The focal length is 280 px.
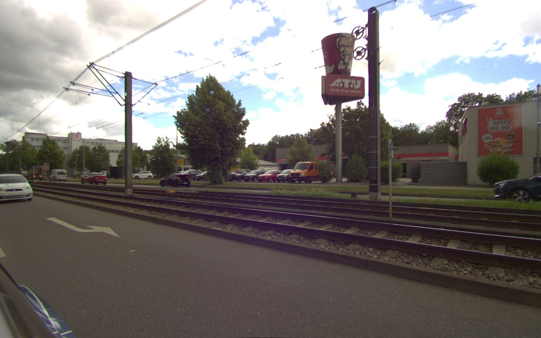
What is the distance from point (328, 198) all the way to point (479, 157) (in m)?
20.1

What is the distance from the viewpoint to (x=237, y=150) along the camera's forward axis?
103 ft

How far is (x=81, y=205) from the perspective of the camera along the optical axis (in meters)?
12.3

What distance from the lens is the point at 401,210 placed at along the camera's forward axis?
365 inches

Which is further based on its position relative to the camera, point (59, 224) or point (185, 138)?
point (185, 138)

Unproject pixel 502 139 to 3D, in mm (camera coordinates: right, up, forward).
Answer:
(19722, 2336, 23451)

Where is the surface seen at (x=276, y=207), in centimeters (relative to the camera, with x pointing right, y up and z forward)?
(41, -148, 1081)

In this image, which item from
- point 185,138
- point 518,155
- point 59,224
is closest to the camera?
point 59,224

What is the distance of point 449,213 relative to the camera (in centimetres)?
844

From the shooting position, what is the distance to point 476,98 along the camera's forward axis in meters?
66.8

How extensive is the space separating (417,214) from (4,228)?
1216 cm

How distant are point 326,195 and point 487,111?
2074 cm

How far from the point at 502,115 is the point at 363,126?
11973mm

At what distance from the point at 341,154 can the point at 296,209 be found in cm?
2001

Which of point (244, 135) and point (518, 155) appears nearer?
point (518, 155)

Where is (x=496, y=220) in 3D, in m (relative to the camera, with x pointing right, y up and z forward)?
(5.38, -1.18, 6.58)

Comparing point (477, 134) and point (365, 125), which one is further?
point (365, 125)

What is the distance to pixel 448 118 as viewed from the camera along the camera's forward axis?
7201cm

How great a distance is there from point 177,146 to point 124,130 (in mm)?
12952

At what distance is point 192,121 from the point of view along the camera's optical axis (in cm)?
2764

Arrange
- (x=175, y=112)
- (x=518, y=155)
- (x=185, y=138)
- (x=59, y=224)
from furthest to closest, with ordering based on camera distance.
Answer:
(x=185, y=138)
(x=175, y=112)
(x=518, y=155)
(x=59, y=224)

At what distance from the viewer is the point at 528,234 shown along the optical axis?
529 cm

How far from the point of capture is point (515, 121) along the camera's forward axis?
23.0m
